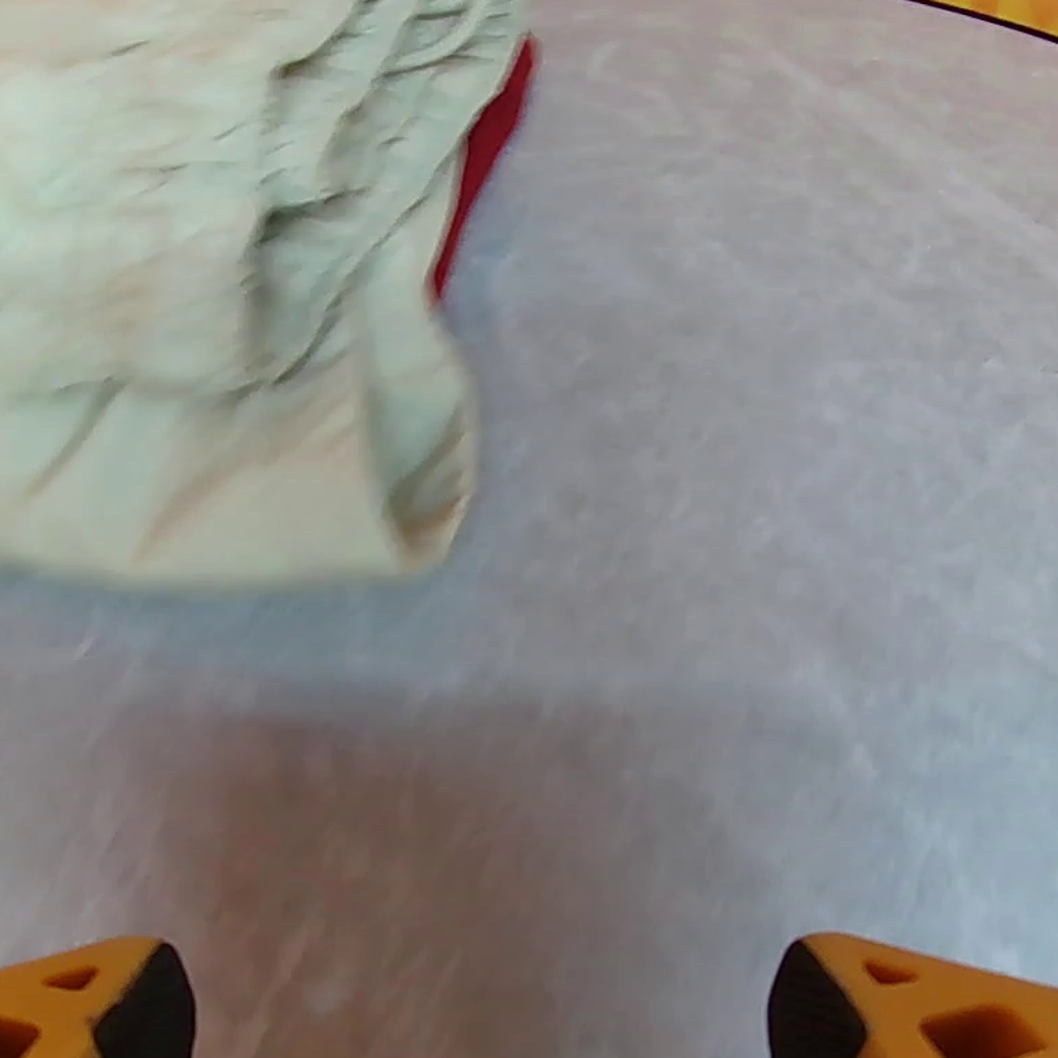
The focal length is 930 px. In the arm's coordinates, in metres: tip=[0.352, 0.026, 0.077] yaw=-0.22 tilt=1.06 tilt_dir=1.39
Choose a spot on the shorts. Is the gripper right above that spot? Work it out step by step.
Shorts: pixel (84, 235)
Spot straight below the gripper: (434, 985)
Gap right in the picture: about -0.068 m
Gap up in the picture: about 0.130 m
Picture right, in the arm's axes = (cos(yaw), sin(yaw)) = (cos(-0.22), sin(-0.22)) = (0.976, -0.218)
Picture up, in the arm's axes = (-sin(yaw), cos(yaw)) = (0.218, 0.976)
Move = gap right * picture right + gap up * picture up = -0.068 * (0.976, -0.218) + 0.130 * (0.218, 0.976) = (-0.038, 0.142) m
Target = tip + move = (0.352, 0.026) + (-0.038, 0.142) = (0.314, 0.168) m
Distance to move = sqrt((-0.038)^2 + 0.142^2) = 0.147 m
Lined up (within 0.02 m)? 0.147 >= 0.02, so no
